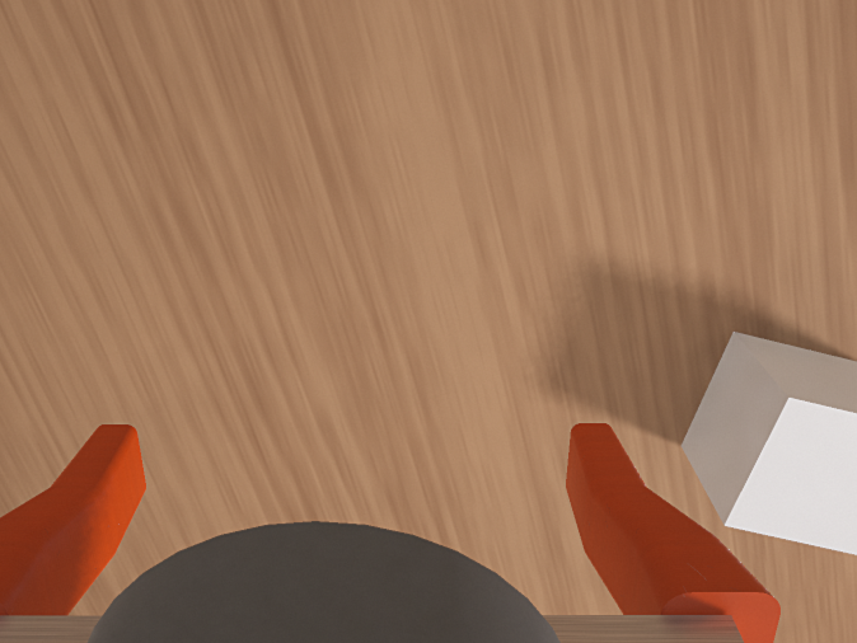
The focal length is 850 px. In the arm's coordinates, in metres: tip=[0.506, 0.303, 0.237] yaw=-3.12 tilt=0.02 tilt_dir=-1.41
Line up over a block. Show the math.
Block: pixel (780, 442)
Where the gripper would land: (380, 222)
Gap right in the picture ≈ 0.126 m
Gap up in the picture ≈ -0.057 m
Picture right, in the arm's axes = (cos(yaw), sin(yaw)) = (cos(-3.12), sin(-3.12)) = (-1.000, -0.022)
Picture up, in the arm's axes = (-sin(yaw), cos(yaw)) = (0.022, -1.000)
Move = gap right × picture right + gap up × picture up = 0.126 × (-1.000, -0.022) + (-0.057) × (0.022, -1.000) = (-0.127, 0.054) m
Goal = tip + move = (0.506, 0.303) + (-0.127, 0.054) = (0.379, 0.357) m
Distance to move = √((-0.127)² + 0.054²) = 0.138 m
Lined up already (within 0.02 m)? 0.138 ≥ 0.02, so no
